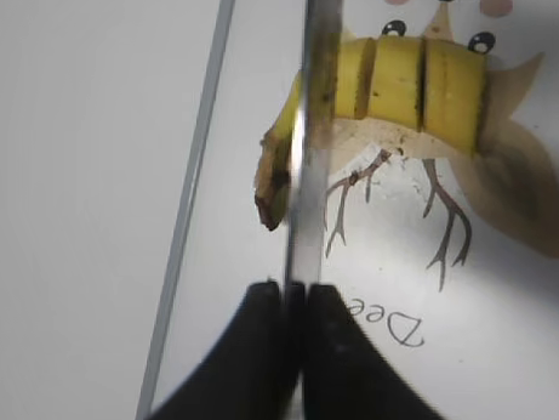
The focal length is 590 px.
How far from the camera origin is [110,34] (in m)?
0.329

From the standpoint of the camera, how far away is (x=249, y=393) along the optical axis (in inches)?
3.15

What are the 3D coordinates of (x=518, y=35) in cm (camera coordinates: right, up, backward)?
(10.2, 7.4, -25.0)

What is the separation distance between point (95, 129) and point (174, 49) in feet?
0.218

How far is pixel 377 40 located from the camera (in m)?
0.250

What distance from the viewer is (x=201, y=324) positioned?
1.030ft

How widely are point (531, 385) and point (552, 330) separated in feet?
0.082

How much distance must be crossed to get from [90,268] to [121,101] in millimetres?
97

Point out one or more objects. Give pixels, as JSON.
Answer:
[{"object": "blade", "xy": [315, 79]}]

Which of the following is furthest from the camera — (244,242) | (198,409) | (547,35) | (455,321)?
(244,242)

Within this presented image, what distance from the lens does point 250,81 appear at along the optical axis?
11.66 inches

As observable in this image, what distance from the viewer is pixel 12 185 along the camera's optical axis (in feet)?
1.185

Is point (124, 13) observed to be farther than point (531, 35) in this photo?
Yes

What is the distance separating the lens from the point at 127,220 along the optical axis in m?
0.333

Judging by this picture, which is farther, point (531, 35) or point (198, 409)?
point (531, 35)

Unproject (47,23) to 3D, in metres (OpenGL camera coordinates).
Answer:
(-0.135, 0.109, -0.344)

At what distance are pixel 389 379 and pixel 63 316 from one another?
1.001 feet

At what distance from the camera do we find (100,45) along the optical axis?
0.332 m
